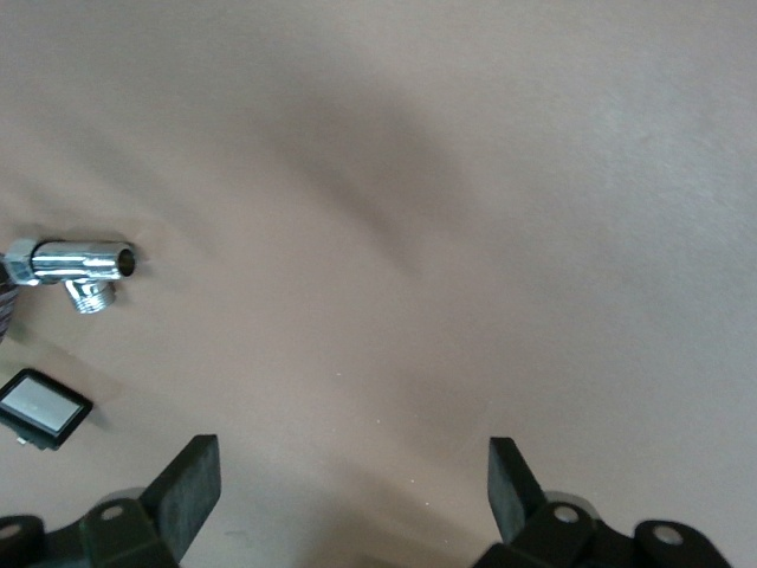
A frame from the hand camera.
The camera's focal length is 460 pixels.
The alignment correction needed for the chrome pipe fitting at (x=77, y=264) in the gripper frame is 140 millimetres left and 69 millimetres up.
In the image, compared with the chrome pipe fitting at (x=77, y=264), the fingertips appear lower.
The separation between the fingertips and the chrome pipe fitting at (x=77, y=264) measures 170 millimetres.
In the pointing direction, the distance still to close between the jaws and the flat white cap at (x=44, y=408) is 129 millimetres.
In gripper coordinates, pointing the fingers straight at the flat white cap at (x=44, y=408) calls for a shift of 210 millimetres left and 27 millimetres down.
